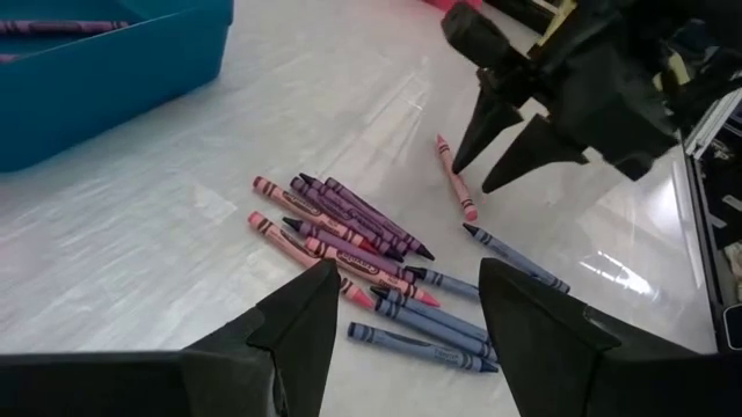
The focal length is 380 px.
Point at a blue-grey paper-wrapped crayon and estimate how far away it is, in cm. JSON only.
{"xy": [438, 353], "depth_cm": 21.0}
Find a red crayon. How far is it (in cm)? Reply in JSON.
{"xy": [295, 203], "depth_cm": 24.2}
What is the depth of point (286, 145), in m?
0.279
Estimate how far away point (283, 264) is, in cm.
21.9
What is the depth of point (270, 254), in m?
0.221
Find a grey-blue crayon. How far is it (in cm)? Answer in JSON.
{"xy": [395, 312], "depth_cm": 21.6}
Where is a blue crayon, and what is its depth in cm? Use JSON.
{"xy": [488, 238], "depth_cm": 28.0}
